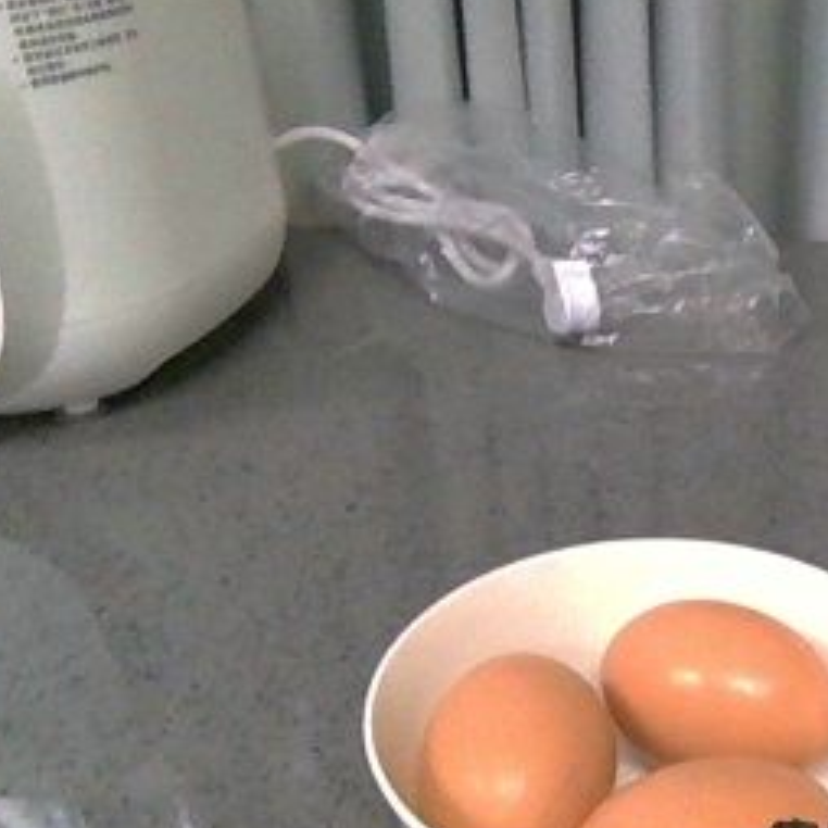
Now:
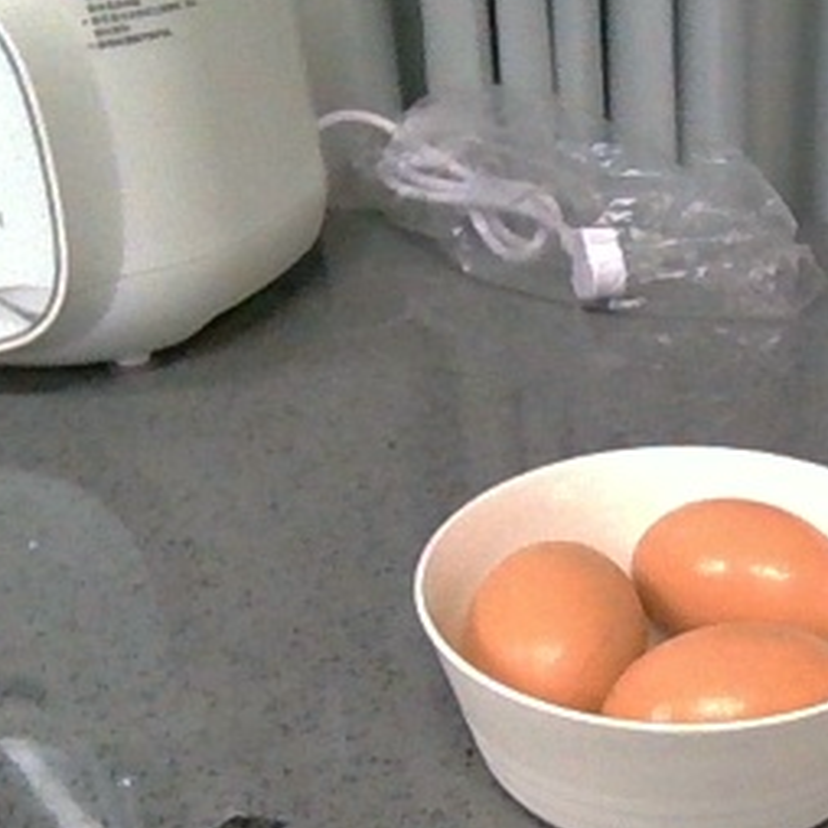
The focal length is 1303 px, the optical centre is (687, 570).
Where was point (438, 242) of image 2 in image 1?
[404, 268]
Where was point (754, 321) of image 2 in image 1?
[734, 357]
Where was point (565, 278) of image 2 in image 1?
[537, 310]
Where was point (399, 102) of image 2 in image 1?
[363, 112]
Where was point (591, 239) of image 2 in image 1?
[563, 272]
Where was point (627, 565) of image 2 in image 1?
[594, 677]
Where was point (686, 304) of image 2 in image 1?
[663, 339]
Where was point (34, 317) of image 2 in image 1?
out of view
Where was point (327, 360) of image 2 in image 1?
[286, 404]
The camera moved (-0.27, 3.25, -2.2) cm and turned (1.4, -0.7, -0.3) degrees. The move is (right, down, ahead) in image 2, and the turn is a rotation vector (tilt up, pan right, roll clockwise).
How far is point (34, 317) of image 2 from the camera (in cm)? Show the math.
In image 1: out of view, so can't triangulate
Depth by eye ≈ 46.1 cm
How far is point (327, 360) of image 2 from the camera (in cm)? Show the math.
In image 1: (286, 404)
Lens distortion: small
With the camera's turn undone = (286, 404) rotated by (-1.4, 0.7, 0.3) degrees = (305, 435)
Disparity in y = 435 − 360 = 75 px
Pixels from centre = 435 − 570 = -135 px
Depth = (focal length × move down − pixels from centre × move ahead) / disparity = (1303 × 3.25 − (-135) × (-2.2)) / 75 = (4234.75 − 297) / 75 = 3937.75 / 75 = 52.5 cm
